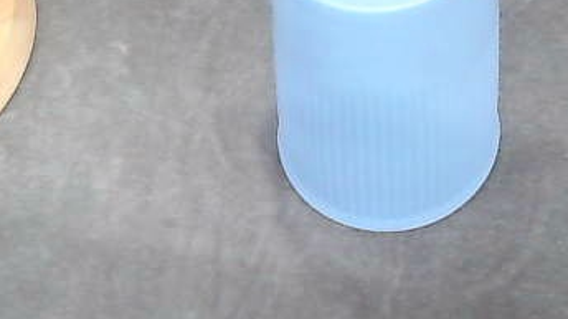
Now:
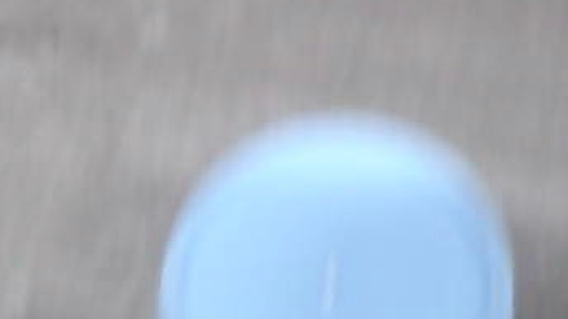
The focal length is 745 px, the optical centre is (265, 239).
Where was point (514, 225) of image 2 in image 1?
out of view
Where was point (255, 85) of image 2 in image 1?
out of view
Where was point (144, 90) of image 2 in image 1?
out of view
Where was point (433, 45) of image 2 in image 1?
out of view
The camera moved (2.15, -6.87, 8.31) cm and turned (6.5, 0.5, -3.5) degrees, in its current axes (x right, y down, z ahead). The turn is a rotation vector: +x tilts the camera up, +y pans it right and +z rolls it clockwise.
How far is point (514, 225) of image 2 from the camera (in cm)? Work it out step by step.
Match in image 1: out of view, so can't triangulate
Depth by eye ≈ 24.0 cm
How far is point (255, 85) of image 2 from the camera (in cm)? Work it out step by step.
Match in image 1: out of view, so can't triangulate
Depth by eye ≈ 28.2 cm
